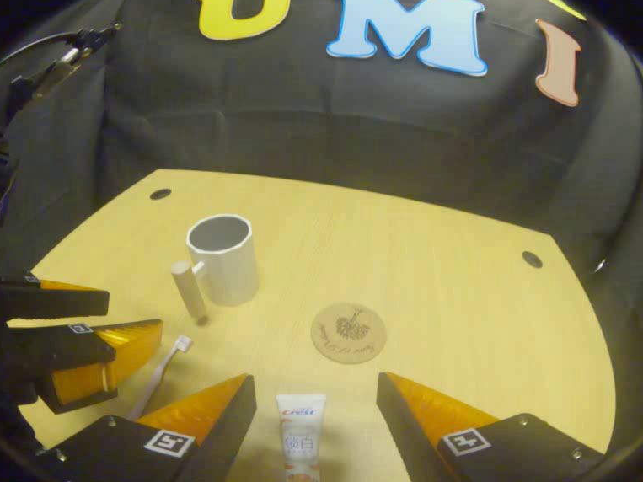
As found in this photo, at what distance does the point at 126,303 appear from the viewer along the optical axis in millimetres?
295

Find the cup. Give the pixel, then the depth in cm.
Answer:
(222, 258), 26.3 cm

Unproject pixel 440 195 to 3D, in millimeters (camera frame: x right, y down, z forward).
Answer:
(311, -139, 659)

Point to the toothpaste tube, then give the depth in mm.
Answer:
(300, 452), 157 mm

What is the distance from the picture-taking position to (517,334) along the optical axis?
300 millimetres

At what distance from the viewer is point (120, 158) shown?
749 millimetres

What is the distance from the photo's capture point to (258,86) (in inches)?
23.16

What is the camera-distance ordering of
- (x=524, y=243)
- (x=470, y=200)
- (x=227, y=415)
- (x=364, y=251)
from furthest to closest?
1. (x=470, y=200)
2. (x=524, y=243)
3. (x=364, y=251)
4. (x=227, y=415)

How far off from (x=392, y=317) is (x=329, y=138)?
51.8 centimetres

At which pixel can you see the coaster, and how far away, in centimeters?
(349, 333), 29.9 centimeters

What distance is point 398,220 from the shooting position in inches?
21.40

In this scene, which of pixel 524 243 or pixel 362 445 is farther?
pixel 524 243

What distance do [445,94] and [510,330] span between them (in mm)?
565

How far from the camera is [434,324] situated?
32.1 centimetres

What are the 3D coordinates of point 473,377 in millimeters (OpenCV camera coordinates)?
(185, 182, 251)

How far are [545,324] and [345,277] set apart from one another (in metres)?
0.356

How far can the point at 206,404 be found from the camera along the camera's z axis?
95 mm

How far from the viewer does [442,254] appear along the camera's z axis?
453mm

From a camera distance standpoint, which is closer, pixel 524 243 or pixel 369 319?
pixel 369 319

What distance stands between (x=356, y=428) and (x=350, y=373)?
0.231 ft
